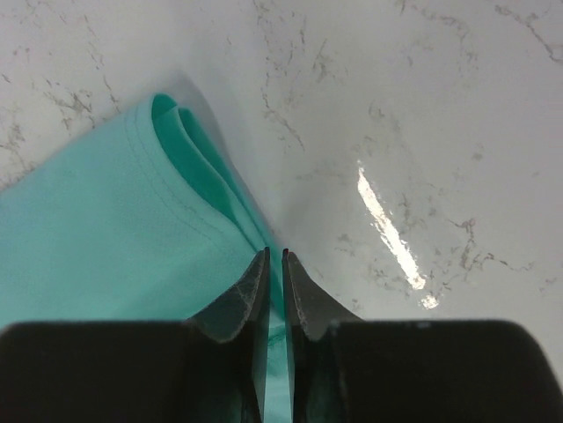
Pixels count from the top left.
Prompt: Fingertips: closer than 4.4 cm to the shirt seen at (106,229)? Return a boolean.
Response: False

